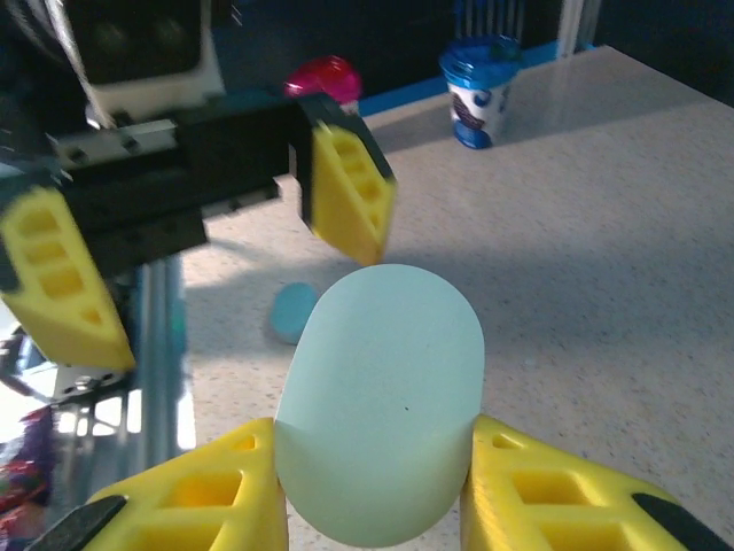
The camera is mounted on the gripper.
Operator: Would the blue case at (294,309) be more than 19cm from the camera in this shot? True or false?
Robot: true
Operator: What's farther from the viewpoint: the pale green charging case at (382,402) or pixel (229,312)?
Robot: pixel (229,312)
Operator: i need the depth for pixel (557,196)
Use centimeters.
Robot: 49.8cm
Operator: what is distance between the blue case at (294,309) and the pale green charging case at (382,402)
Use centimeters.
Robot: 33.2cm
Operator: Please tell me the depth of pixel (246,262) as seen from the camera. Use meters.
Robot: 0.500m
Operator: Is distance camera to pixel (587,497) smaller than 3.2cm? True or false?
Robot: false
